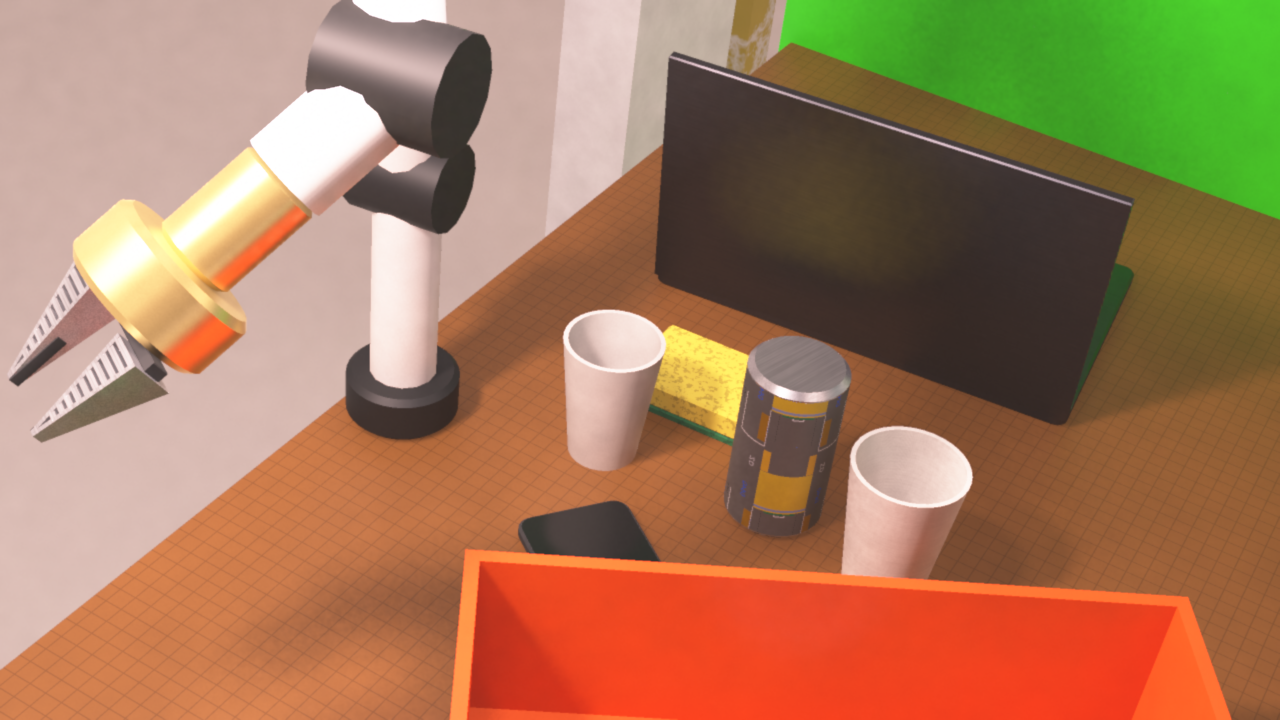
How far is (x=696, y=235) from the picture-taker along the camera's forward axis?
1.342 meters

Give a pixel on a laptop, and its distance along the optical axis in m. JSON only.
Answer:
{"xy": [887, 239], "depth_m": 1.261}

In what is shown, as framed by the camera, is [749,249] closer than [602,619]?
No

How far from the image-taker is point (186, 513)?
2.343 meters

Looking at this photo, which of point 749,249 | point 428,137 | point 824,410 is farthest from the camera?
point 749,249

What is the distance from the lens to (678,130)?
128.4cm

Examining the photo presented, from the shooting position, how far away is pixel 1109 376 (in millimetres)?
1358

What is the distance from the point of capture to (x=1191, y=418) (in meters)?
1.327

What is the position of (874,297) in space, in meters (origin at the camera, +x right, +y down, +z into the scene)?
(0.170, -0.045, 1.301)

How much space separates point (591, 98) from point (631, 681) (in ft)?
4.073

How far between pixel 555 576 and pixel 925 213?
417 mm

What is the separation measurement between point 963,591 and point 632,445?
0.298 meters

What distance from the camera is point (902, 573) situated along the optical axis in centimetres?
111.2

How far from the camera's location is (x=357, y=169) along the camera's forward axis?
810 millimetres

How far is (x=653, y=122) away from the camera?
2.215 meters

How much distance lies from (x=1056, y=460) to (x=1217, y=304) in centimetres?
27.4

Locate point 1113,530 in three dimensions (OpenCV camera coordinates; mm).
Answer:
(321, 116, 1219)
